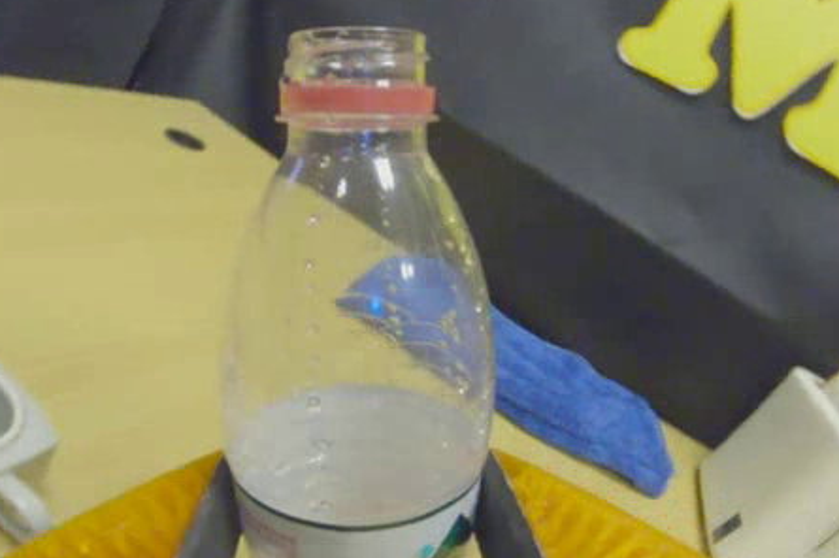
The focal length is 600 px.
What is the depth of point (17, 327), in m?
0.343
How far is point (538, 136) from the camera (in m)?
0.693
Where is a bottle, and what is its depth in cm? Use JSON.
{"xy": [355, 353], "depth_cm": 10.7}
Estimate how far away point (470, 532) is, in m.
0.120
